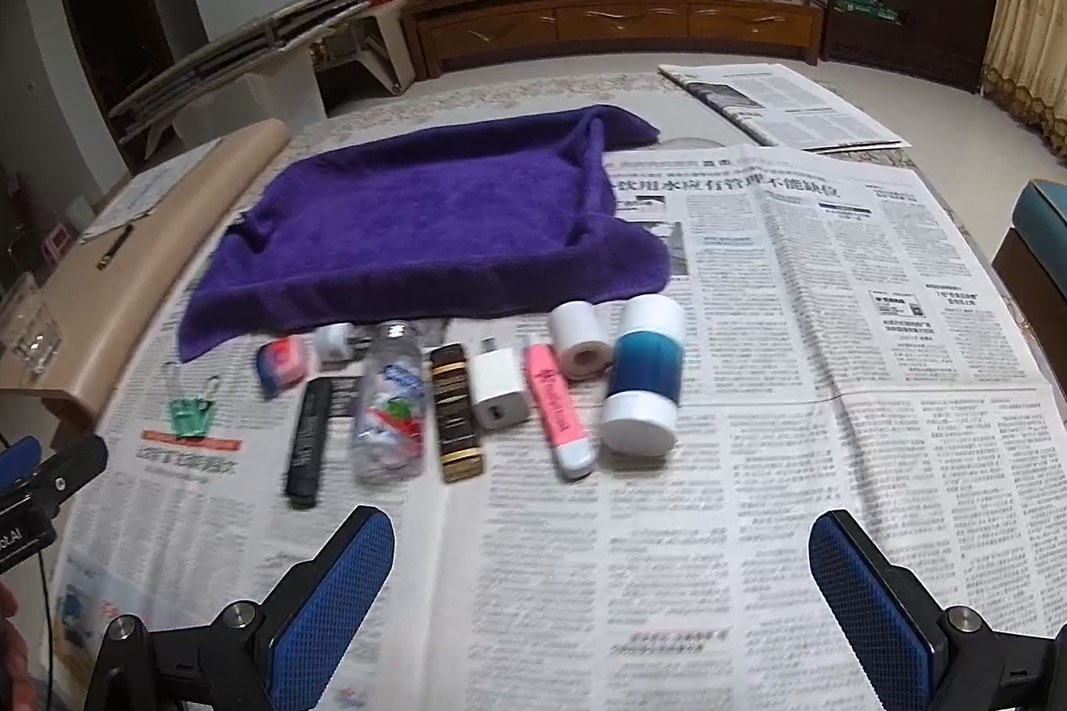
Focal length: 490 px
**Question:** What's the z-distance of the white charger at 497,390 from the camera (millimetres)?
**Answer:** I'd estimate 230 millimetres.

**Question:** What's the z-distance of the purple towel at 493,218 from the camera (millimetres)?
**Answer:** I'd estimate 352 millimetres.

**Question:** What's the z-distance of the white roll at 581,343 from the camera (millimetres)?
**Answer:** I'd estimate 243 millimetres.

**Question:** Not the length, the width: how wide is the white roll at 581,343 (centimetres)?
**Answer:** Just about 2.7 centimetres.

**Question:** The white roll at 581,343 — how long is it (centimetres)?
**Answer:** That's around 4.1 centimetres.

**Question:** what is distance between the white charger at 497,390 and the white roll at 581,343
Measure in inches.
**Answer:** Just about 1.9 inches.

